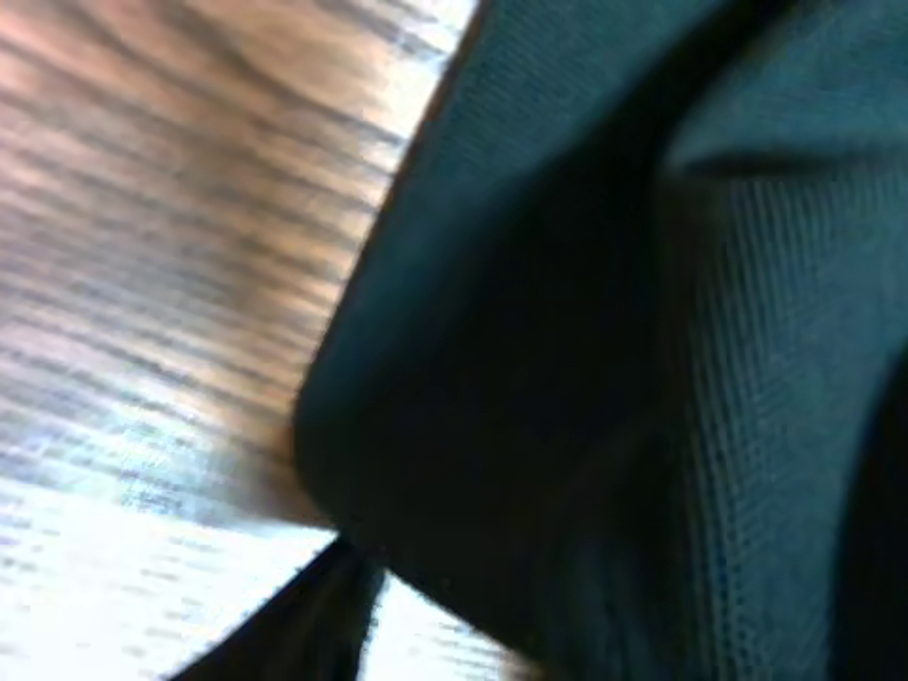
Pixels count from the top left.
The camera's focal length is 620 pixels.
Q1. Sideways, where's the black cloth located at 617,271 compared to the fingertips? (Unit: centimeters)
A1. Right by 2.1cm

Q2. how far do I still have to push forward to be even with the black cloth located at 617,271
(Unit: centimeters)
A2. 1.9cm

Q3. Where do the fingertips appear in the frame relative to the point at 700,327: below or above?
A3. Below

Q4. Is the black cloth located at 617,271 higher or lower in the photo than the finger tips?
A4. Higher

